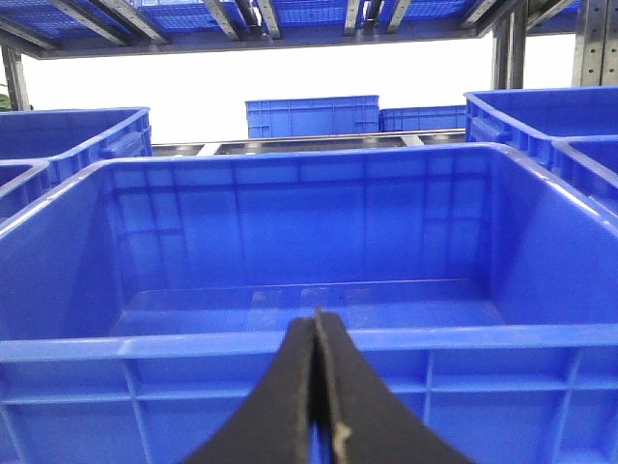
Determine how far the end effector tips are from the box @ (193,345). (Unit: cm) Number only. 11.6
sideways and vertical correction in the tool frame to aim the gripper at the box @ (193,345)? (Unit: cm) left 5.5, down 5.8
